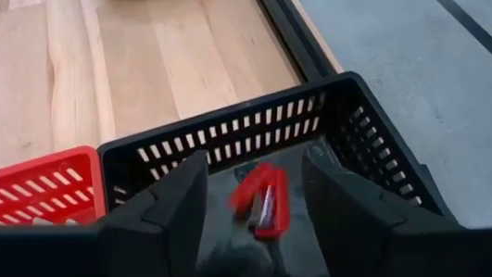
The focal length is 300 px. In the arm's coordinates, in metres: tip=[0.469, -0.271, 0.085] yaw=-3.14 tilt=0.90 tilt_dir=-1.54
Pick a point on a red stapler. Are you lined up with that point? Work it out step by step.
Red stapler: at (260, 200)
Spot straight below the gripper: (251, 218)
Error right in the picture ~ 0.006 m
Error up in the picture ~ 0.011 m
Picture right, in the arm's axes = (cos(yaw), sin(yaw)) = (cos(-3.14), sin(-3.14)) = (-1.000, -0.002)
Picture up, in the arm's axes = (-sin(yaw), cos(yaw)) = (0.002, -1.000)
Move = error right * picture right + error up * picture up = 0.006 * (-1.000, -0.002) + 0.011 * (0.002, -1.000) = (-0.006, -0.011) m
Target = tip + move = (0.469, -0.271) + (-0.006, -0.011) = (0.463, -0.282) m
Distance to move = sqrt((-0.006)**2 + (-0.011)**2) = 0.013 m
Lined up (within 0.02 m)? 0.013 < 0.02, so yes
